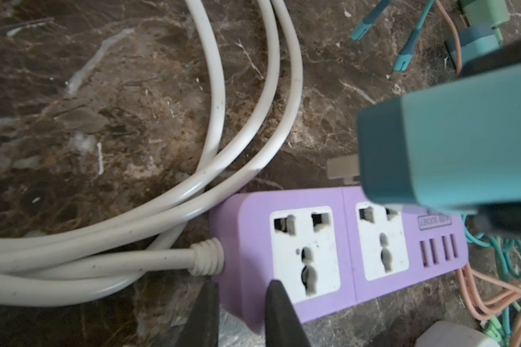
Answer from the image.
alignment offset from the gripper's centerline to the teal plug adapter located at (486, 140): 5.1cm right, then 6.5cm up
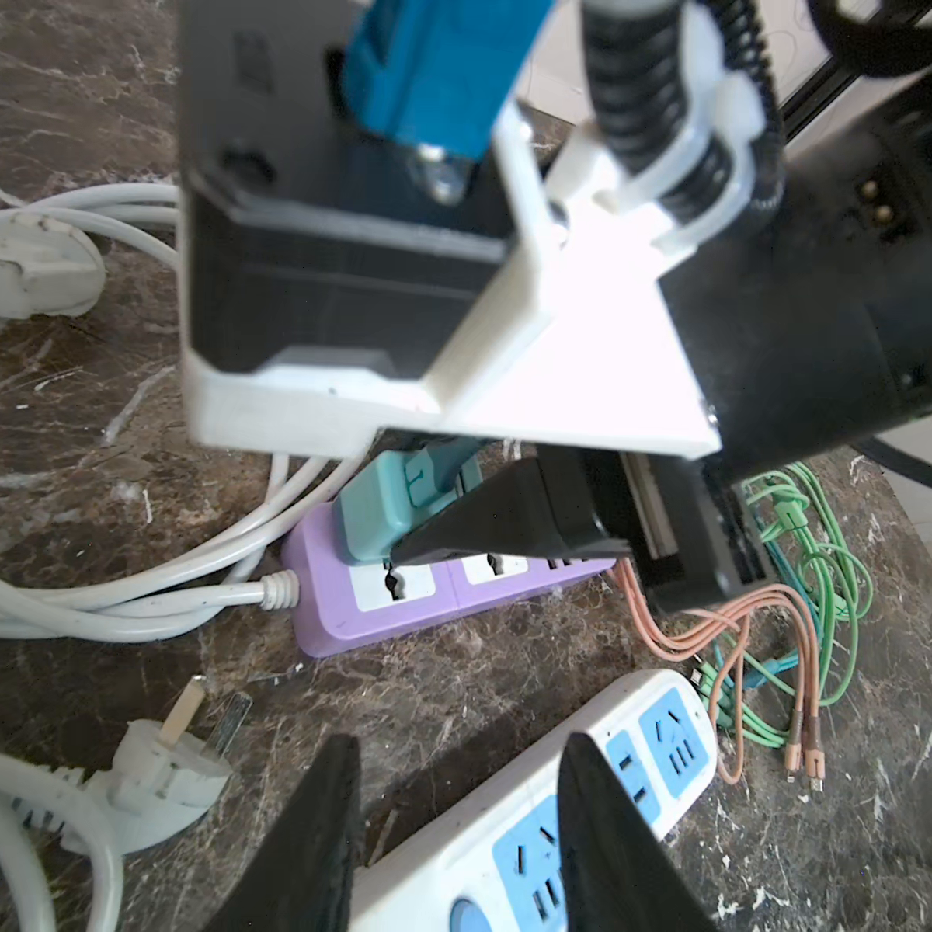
alignment offset from the gripper's centerline to the teal rectangular plastic plug located at (377, 510): 2.3cm left, then 0.2cm up
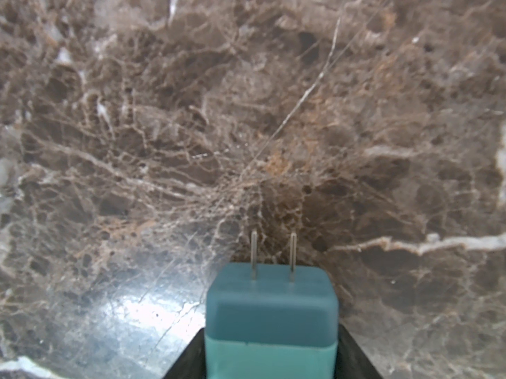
alignment offset from the gripper's centerline to the plug located at (270, 324): 0.1cm right, then 2.7cm up
